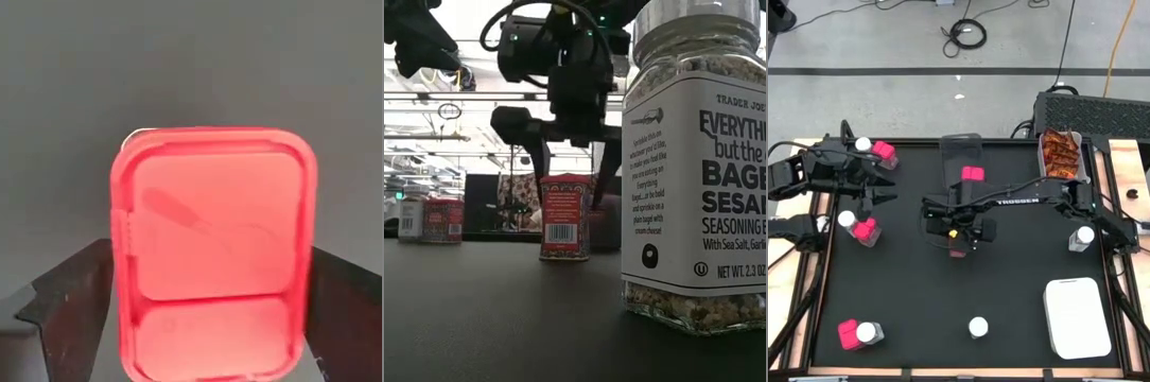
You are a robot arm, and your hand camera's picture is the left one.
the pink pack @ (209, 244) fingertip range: 3.3 cm
